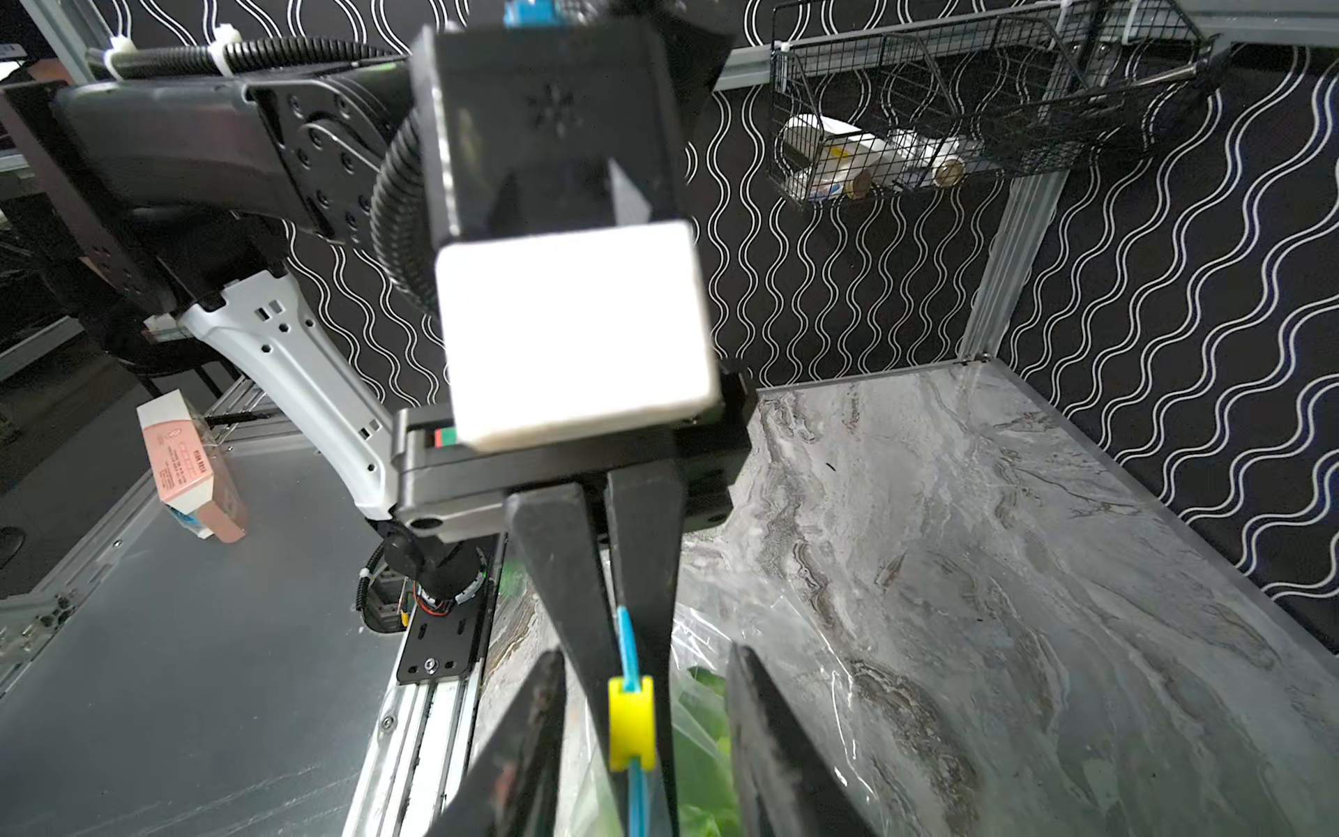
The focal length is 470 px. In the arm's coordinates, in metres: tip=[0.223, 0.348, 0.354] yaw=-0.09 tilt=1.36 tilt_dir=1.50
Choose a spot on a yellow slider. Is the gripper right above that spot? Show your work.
Yellow slider: pixel (632, 720)
Going straight down, the gripper lands at: (653, 678)
Error right in the picture ≈ -0.004 m
Error up in the picture ≈ -0.006 m
Picture right, in the arm's axes = (cos(yaw), sin(yaw)) = (cos(-0.09), sin(-0.09)) = (0.996, -0.090)
Picture up, in the arm's axes = (-sin(yaw), cos(yaw)) = (0.090, 0.996)
Move = error right × picture right + error up × picture up = -0.004 × (0.996, -0.090) + (-0.006) × (0.090, 0.996) = (-0.005, -0.006) m
New position = tip + move = (0.223, 0.348) + (-0.005, -0.006) = (0.218, 0.342) m
Distance to move = √((-0.005)² + (-0.006)²) = 0.008 m
Lined up (within 0.02 m)? 0.008 < 0.02, so yes
